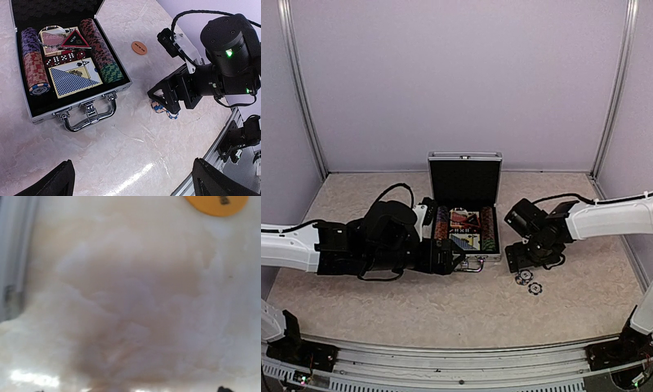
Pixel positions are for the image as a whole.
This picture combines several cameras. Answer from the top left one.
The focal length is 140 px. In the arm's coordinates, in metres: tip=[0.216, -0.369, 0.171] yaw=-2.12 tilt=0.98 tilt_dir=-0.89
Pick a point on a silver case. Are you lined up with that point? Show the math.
Silver case: at (47, 115)
Going straight down, the gripper lands at: (90, 164)
Gap right in the picture: about -0.081 m
Gap up in the picture: about 0.070 m
Picture right, in the arm's axes = (cos(yaw), sin(yaw)) = (cos(-2.12), sin(-2.12)) = (-0.522, -0.853)
Picture up, in the arm's axes = (-sin(yaw), cos(yaw)) = (0.853, -0.522)
Move = gap right * picture right + gap up * picture up = -0.081 * (-0.522, -0.853) + 0.070 * (0.853, -0.522) = (0.102, 0.033) m
Goal = tip + move = (0.216, -0.369) + (0.102, 0.033) = (0.318, -0.336) m
Length of the move = sqrt(0.102^2 + 0.033^2) = 0.107 m
Lined up (within 0.02 m)? 0.107 >= 0.02, so no
